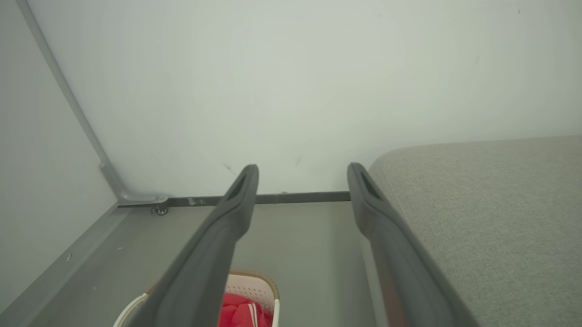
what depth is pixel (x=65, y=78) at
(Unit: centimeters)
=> 74.3
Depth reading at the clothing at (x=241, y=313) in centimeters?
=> 48.3
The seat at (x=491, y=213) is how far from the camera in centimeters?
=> 29.5
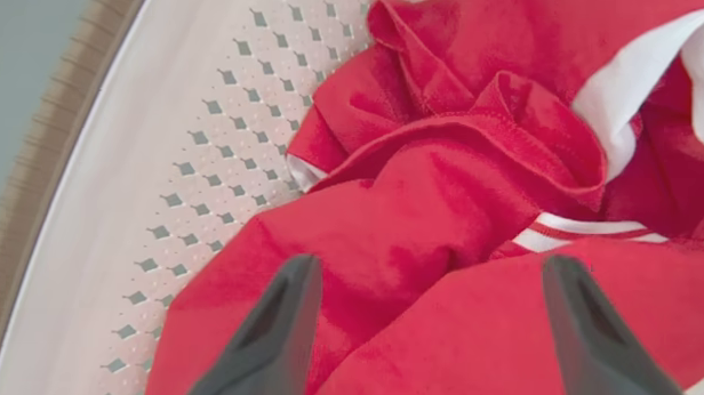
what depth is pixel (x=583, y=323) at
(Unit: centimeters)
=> 7.7
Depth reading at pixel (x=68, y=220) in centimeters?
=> 20.6
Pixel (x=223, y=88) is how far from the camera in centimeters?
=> 24.6
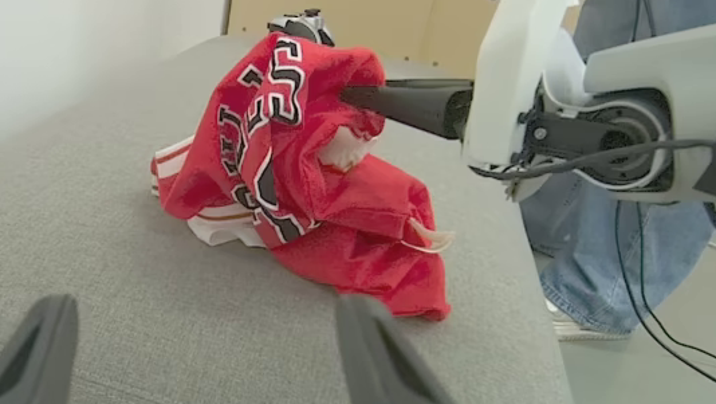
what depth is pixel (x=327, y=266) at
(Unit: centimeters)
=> 44.3
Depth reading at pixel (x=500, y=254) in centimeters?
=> 60.0
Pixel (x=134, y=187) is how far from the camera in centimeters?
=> 51.5
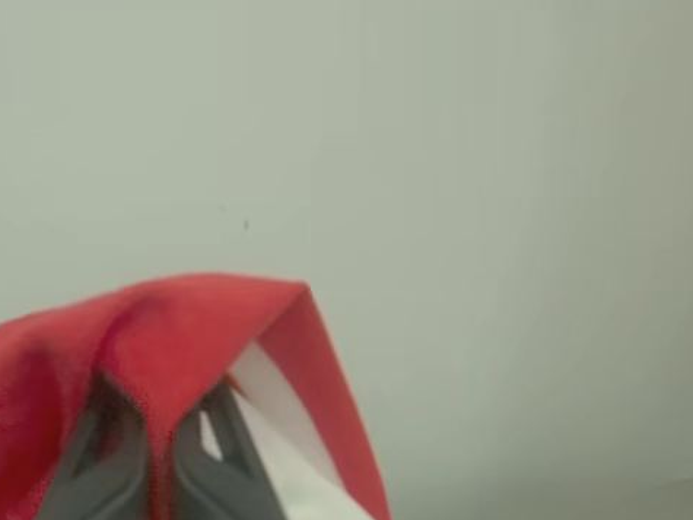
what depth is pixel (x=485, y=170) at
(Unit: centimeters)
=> 87.4
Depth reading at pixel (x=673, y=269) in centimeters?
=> 105.1
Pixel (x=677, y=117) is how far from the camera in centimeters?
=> 99.2
